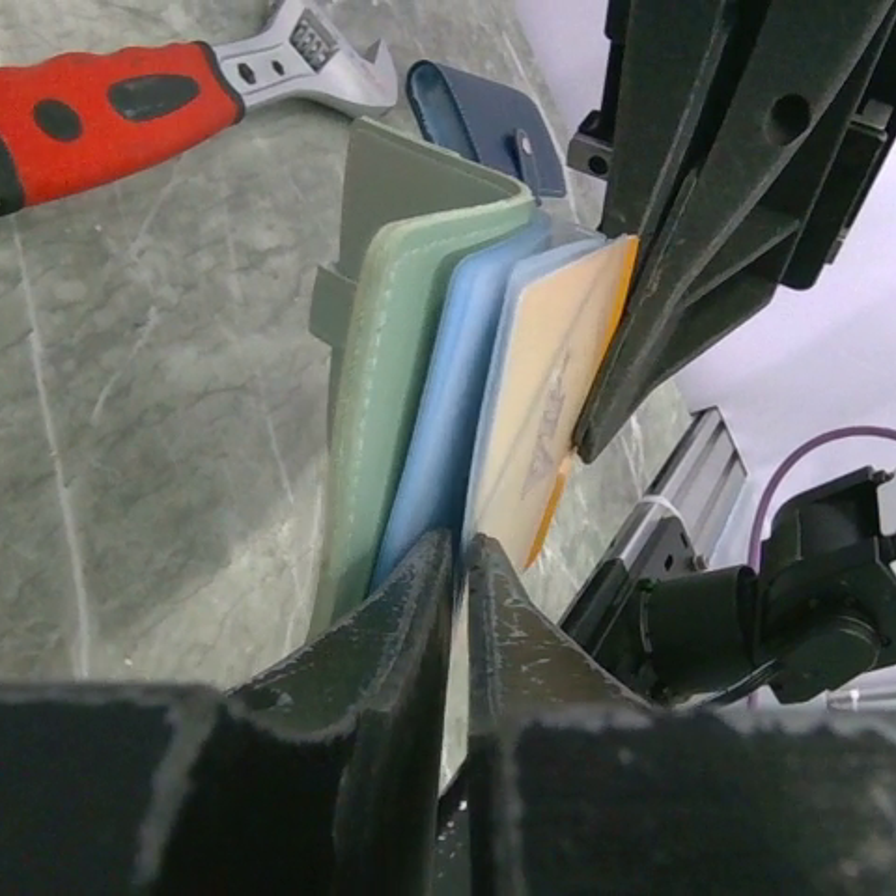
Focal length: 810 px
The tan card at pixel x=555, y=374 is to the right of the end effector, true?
yes

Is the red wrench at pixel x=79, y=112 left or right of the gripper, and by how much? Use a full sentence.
To line the gripper up with the red wrench at pixel x=79, y=112, it needs to move 11.5 cm to the left.

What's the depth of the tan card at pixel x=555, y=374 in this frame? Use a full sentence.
From the viewpoint of this photo, the tan card at pixel x=555, y=374 is 15.0 cm away.

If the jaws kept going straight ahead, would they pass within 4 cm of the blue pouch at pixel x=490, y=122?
no

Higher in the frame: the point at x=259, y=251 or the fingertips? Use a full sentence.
In the frame, the point at x=259, y=251 appears higher than the fingertips.

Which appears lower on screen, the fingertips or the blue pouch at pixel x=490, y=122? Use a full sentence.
In the shot, the fingertips appear lower than the blue pouch at pixel x=490, y=122.

